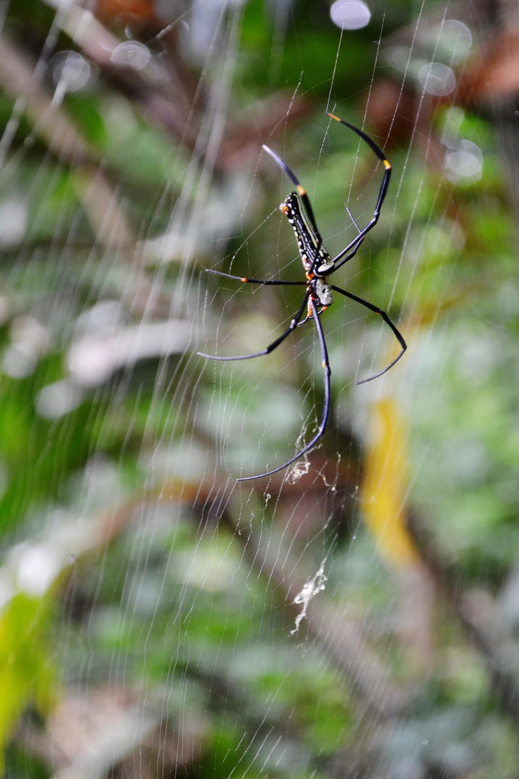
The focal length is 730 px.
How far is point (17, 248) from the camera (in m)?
0.377
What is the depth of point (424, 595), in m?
0.347
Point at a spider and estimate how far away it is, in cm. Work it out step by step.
Pixel: (319, 279)
Edge pixels: (291, 463), (337, 117)
Span in the image = √((337 - 291)² + (463 - 117)²) = 349 px
Physical span ≈ 11.7 cm
Distance from the camera = focal length · physical span / span in the image = 730 · 11.7 / 349 = 24.5 cm
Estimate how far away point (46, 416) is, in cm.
30.4
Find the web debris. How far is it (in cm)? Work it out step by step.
Pixel: (309, 594)
Edge pixels: (290, 634), (325, 558)
Span in the image = √((325 - 290)² + (634 - 558)²) = 84 px
Physical span ≈ 3.4 cm
Distance from the camera = focal length · physical span / span in the image = 730 · 3.4 / 84 = 29.5 cm
